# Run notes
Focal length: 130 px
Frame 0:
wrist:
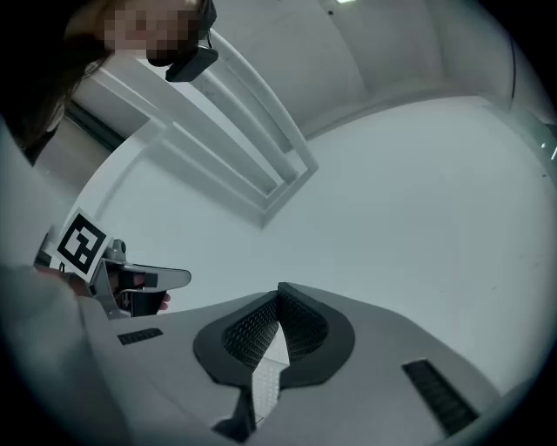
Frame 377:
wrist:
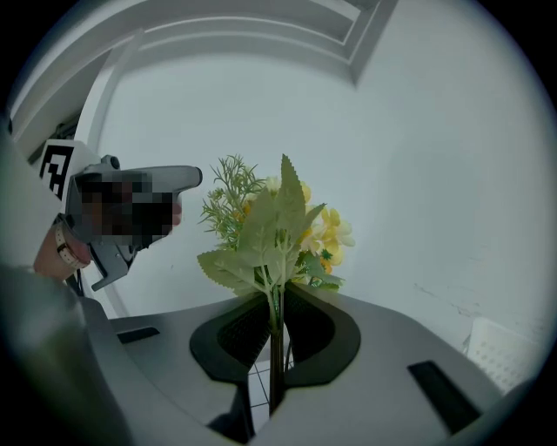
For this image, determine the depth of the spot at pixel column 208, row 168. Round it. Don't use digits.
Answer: twelve inches
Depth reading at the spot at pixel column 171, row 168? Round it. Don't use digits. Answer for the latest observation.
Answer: four inches
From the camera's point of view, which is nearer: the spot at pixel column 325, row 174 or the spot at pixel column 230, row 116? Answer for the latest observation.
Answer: the spot at pixel column 230, row 116
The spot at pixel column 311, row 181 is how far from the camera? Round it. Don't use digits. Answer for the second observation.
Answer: fifteen inches
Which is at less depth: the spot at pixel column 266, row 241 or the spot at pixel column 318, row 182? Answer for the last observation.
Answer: the spot at pixel column 266, row 241
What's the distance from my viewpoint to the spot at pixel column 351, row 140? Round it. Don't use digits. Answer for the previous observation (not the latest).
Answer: thirty-six inches
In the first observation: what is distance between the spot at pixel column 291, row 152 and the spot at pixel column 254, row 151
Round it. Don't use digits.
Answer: twenty-one inches
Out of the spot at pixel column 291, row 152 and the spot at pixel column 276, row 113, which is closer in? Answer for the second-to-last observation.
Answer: the spot at pixel column 276, row 113
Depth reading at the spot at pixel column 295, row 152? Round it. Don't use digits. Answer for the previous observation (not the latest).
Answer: fifty-three inches
